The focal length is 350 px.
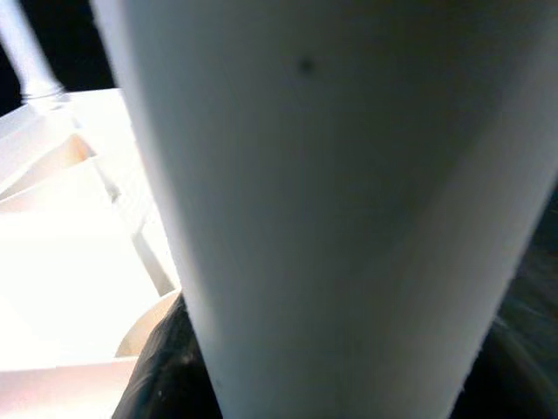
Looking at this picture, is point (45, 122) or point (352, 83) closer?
point (352, 83)

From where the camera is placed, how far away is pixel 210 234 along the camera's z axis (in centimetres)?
5.7

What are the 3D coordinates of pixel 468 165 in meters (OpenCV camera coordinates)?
(0.027, -0.006, 0.051)

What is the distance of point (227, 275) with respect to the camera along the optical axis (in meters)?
0.058

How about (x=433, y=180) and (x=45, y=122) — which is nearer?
(x=433, y=180)

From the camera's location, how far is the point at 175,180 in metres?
0.056

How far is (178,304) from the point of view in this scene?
0.071 m

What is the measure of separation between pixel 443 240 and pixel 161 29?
0.051m

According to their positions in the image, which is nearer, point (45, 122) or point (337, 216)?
point (337, 216)

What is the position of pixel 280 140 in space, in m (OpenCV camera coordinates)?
(0.000, -0.009, 0.049)

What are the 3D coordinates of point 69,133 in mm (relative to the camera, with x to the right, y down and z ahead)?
(-246, -82, 404)

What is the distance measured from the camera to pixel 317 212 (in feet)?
0.170

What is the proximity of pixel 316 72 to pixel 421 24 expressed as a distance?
0.52 inches

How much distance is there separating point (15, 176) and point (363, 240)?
0.367 m

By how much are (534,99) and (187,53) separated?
0.167 ft

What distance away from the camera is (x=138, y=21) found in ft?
0.158

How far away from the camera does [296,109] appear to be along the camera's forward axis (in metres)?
0.047

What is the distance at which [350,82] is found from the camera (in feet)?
0.148

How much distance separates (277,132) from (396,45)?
1.8 centimetres

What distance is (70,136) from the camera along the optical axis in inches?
15.61
